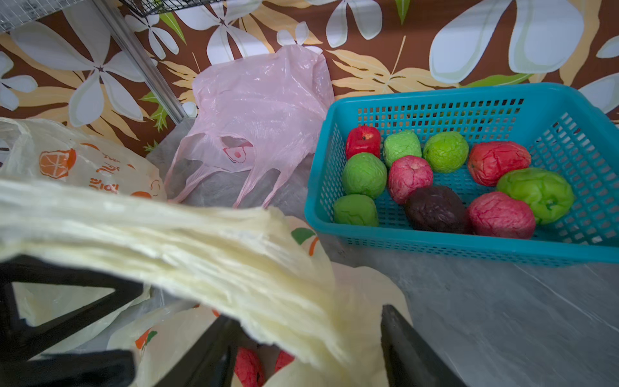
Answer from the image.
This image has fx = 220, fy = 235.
Going 0.8 meters along the direction the fingers point: short of the red apple at pixel [364, 136] still?
No
Quick one: in the hand's frame, is the pink bag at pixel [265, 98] up or down from the tool line, and how far (metres)? A rough figure will do.
0.05 meters up
Project the fingertip-to-pink bag vector onto the approach axis: how long is it (metres)? A rough figure will do.
0.39 meters
From the wrist camera, does the red apple at pixel [364, 136] show up left or right of the gripper?
Right
To grab the pink bag, do I steer left or right?
Left
